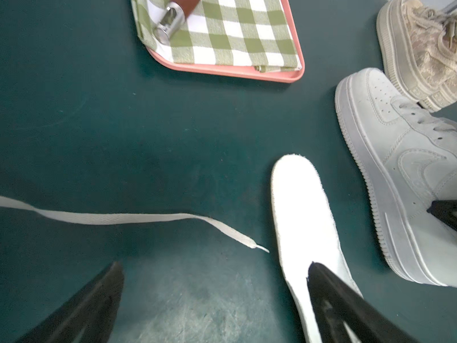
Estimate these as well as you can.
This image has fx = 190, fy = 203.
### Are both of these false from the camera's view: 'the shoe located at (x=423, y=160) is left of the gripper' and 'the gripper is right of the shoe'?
yes

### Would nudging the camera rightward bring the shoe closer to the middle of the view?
yes

